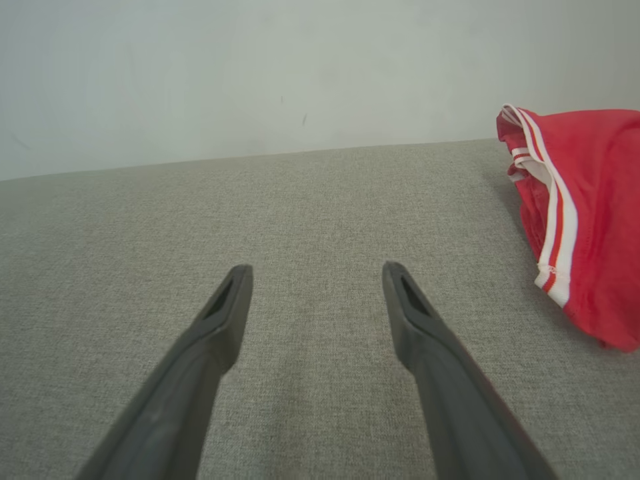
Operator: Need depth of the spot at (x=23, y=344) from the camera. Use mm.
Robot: 195 mm
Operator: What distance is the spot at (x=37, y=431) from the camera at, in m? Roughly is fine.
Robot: 0.15 m
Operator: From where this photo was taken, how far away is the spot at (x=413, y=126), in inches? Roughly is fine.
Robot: 21 in
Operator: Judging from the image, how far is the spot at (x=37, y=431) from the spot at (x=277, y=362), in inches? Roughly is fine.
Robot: 5 in
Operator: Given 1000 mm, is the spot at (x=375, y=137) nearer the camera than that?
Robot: yes
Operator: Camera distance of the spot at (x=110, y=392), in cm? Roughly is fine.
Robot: 16 cm
